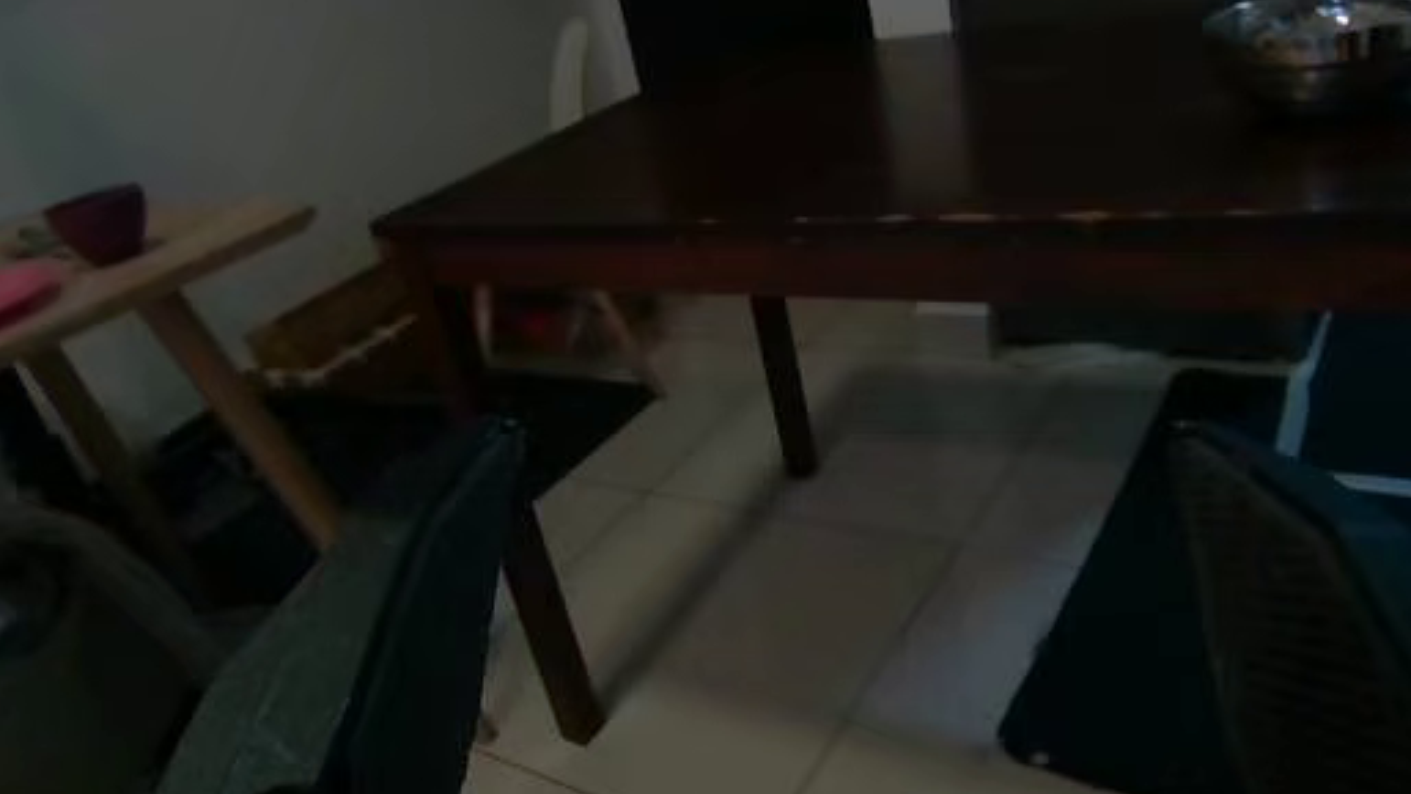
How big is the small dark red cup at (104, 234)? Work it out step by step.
Actual size ~ 7.1 cm
Edge pixels: (90, 192), (113, 262)
Size in the image = sqrt((113 - 90)**2 + (262 - 192)**2) = 74 px
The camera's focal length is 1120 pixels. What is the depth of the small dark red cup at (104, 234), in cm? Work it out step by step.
Depth = focal length * actual size / size in the image = 1120 * 7.1 / 74 = 107.5 cm
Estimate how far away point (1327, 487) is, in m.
0.091
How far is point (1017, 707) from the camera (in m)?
1.132
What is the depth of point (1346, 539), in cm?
8.2
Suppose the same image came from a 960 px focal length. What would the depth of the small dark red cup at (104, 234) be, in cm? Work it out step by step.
Depth = focal length * actual size / size in the image = 960 * 7.1 / 74 = 92.1 cm
